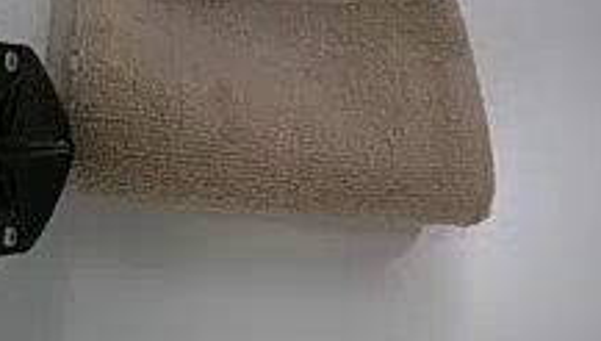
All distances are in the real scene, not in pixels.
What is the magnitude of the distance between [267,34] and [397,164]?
7.2 centimetres

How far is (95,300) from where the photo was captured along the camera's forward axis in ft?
0.678

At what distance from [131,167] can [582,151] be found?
10.62 inches

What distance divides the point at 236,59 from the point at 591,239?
218 millimetres

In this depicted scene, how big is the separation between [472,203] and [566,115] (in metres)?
0.162

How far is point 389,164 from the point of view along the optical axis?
23.0 centimetres

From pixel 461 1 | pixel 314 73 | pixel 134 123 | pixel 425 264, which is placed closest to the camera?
pixel 134 123

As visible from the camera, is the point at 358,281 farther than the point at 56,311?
Yes

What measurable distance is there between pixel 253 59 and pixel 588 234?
0.209 m

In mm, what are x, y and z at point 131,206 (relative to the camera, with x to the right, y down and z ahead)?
(-64, 14, 226)

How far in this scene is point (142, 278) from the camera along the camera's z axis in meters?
0.217

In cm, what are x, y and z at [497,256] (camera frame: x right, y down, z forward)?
(9.3, 4.1, 29.2)

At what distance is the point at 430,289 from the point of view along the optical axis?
10.53 inches

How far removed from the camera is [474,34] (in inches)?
14.30

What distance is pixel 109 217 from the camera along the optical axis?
221 millimetres

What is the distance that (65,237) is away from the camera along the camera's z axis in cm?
21.1

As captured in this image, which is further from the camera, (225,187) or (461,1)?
(461,1)

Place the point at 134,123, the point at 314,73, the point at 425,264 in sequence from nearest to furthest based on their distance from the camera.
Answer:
the point at 134,123 < the point at 314,73 < the point at 425,264

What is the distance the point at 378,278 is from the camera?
259 mm

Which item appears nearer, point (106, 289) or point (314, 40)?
point (106, 289)

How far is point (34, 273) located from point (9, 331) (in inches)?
0.80

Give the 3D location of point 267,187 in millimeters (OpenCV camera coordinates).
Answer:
(-12, 6, 214)

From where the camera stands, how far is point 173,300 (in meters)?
0.218
